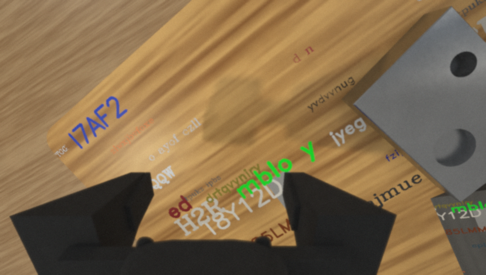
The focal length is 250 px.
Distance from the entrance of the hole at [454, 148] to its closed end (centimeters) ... 0.6 cm
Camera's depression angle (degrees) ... 73°
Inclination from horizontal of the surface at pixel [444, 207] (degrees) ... 24°
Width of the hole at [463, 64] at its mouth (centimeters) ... 1.2 cm
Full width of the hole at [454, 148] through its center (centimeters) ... 2.1 cm
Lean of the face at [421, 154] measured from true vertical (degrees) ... 90°
